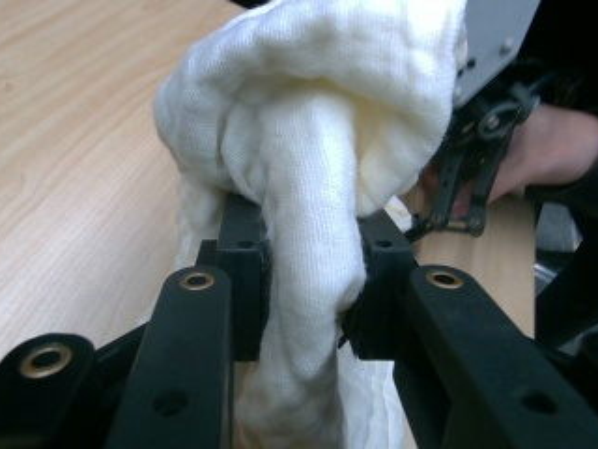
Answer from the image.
Looking through the camera, the cloth near (311, 148) is about 0.086 meters away.
In camera coordinates, the point at (124, 128) has a depth of 0.292 meters.
The picture puts the point at (68, 53) at a depth of 0.317 meters.
The point at (374, 266) and the cloth near (311, 148) are 0.028 meters apart.
From the lens, the point at (477, 216) is about 0.261 meters away.
Comparing how far the point at (49, 294) and the point at (374, 266) are from the camera, the nearer is the point at (374, 266).
